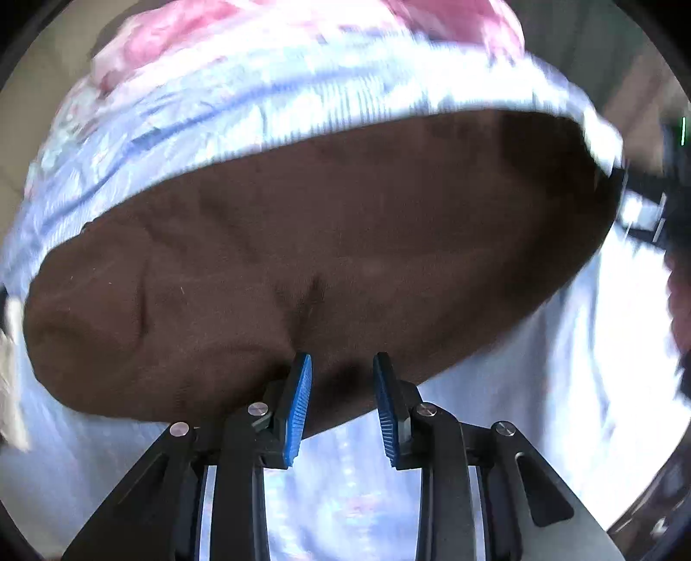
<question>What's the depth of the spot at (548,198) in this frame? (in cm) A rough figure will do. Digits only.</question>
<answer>15</answer>
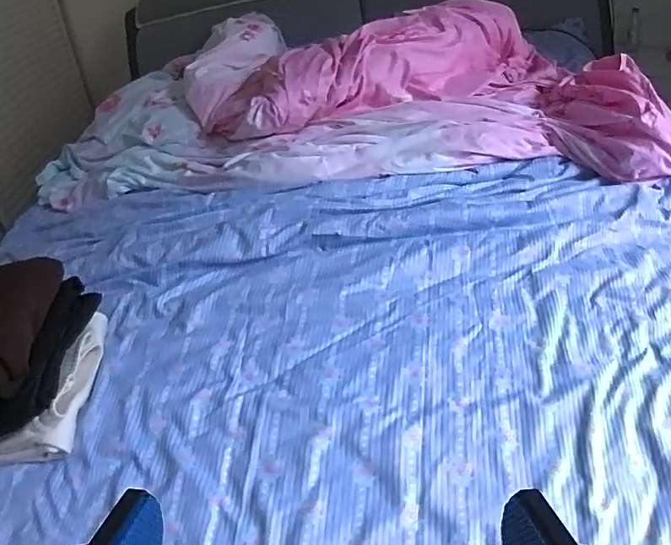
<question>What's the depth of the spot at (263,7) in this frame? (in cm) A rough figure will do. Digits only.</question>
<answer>177</answer>
